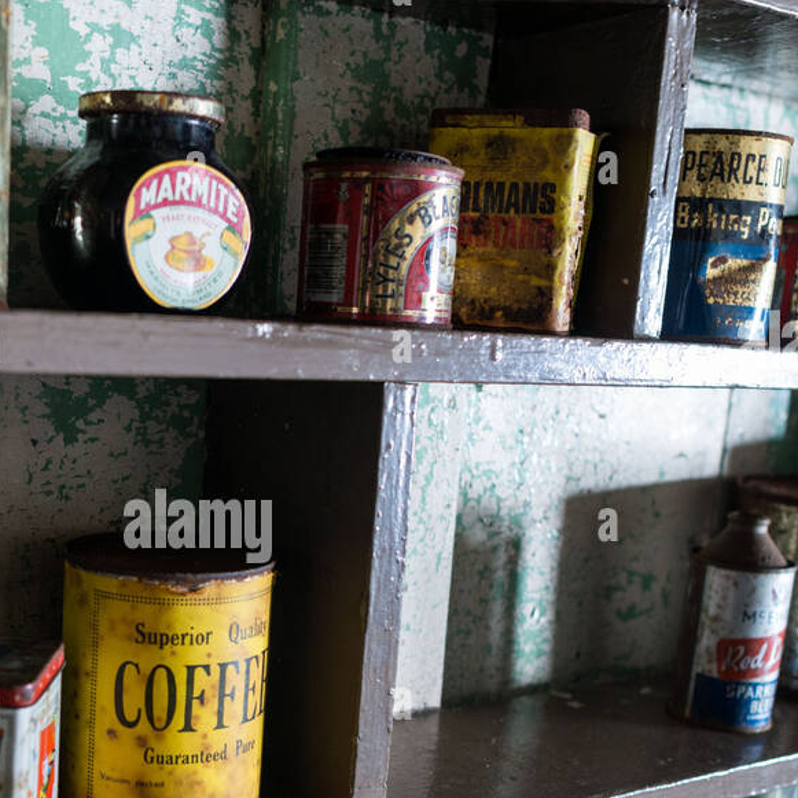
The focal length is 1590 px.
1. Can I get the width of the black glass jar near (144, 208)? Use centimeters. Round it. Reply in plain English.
A grasp on the black glass jar near (144, 208) requires a jaw opening of about 10 cm.
